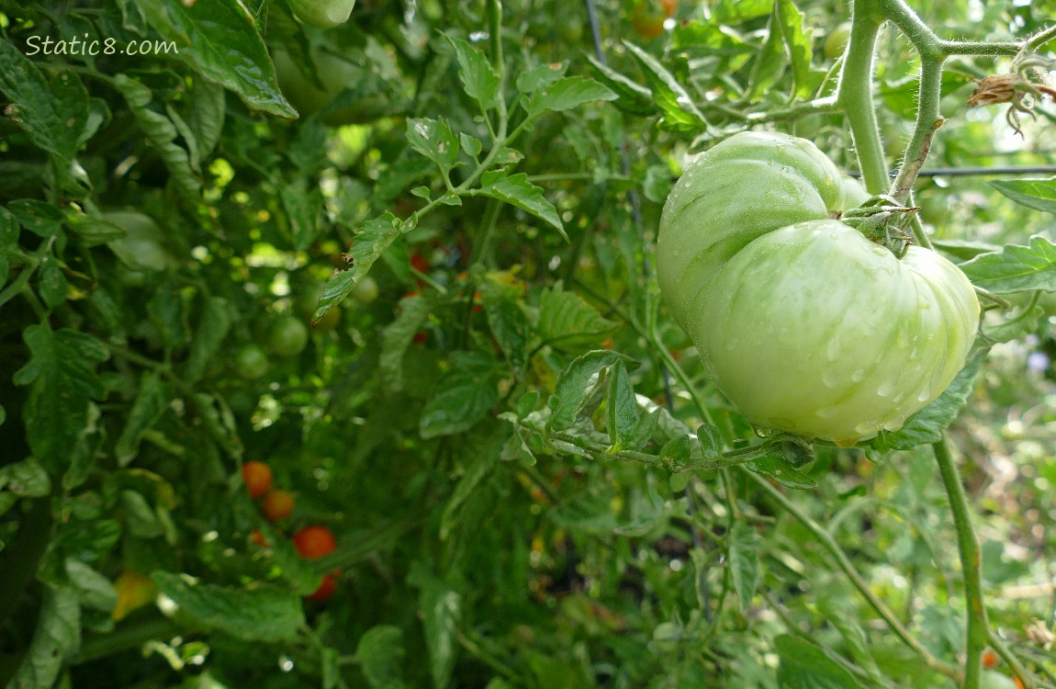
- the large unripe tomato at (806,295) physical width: 10.7 centimeters
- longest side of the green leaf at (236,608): 7.6 centimeters
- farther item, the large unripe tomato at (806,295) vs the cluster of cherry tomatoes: The cluster of cherry tomatoes
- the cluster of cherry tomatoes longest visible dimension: 9.3 centimeters
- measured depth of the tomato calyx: 31.7 centimeters
